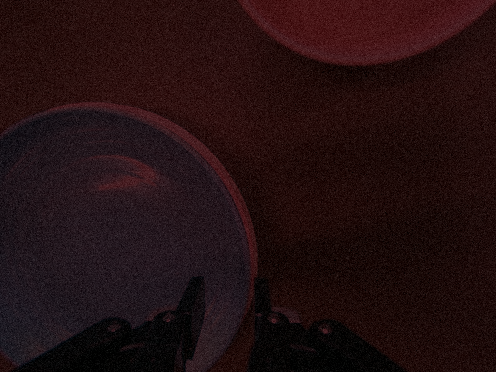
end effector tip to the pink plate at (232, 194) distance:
0.06 m.
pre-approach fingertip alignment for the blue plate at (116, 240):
Left by 0.08 m; up by 0.02 m.
